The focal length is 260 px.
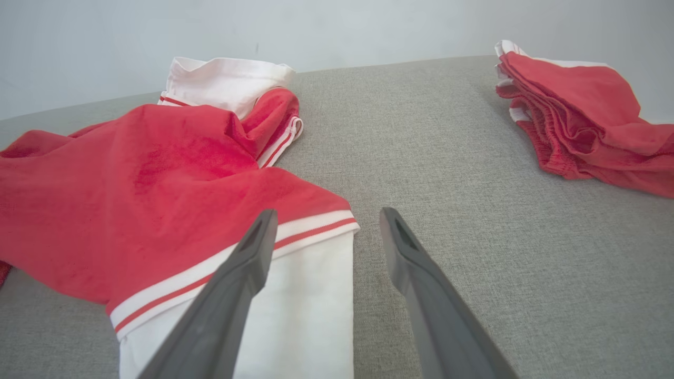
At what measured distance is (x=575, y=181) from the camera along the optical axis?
0.655 feet

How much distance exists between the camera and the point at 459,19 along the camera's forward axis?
47.6 cm

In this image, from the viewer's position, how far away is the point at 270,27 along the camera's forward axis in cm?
48.0

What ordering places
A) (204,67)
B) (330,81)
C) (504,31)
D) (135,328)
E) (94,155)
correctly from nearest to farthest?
(135,328)
(94,155)
(204,67)
(330,81)
(504,31)

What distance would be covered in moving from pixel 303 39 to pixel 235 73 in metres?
0.31

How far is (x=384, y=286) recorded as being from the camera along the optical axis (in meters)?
0.16

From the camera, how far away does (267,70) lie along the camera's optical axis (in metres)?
0.26

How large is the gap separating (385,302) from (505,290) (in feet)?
0.24

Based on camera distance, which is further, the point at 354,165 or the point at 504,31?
the point at 504,31

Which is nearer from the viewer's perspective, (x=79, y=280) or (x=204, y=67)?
(x=79, y=280)

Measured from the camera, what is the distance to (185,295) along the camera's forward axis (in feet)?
0.47

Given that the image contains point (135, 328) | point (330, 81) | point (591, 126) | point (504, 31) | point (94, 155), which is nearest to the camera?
point (135, 328)

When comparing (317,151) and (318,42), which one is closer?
(317,151)

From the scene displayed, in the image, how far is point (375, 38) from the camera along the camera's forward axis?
49.8 centimetres

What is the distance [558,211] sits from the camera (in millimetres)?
184

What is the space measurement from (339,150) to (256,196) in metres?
0.10

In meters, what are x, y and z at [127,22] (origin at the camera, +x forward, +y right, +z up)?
(0.457, -0.395, 0.347)

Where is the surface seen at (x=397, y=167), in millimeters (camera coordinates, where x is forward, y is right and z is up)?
(218, 51, 35)

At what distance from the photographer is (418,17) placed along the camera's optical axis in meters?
0.47

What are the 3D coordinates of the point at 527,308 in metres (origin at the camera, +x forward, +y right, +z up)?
(0.147, 0.111, -0.059)

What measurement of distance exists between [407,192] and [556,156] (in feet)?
0.38

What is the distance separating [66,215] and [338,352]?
0.693 feet
